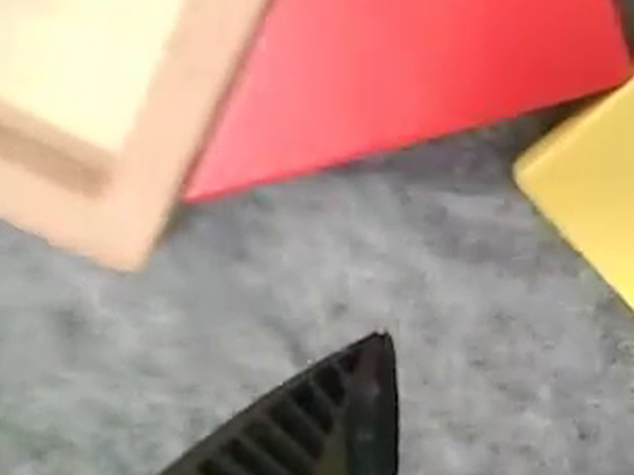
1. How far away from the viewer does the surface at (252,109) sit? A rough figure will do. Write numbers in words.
Fourteen centimetres.
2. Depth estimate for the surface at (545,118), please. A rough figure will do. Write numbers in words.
Fourteen centimetres.
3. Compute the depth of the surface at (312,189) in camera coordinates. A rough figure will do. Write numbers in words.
Fifteen centimetres.
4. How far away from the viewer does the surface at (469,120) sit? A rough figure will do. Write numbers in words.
Thirteen centimetres.
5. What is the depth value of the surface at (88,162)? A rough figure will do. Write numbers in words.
Fifteen centimetres.
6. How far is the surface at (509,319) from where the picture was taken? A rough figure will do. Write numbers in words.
Fifteen centimetres.
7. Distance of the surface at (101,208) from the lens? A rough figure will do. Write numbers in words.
Fifteen centimetres.
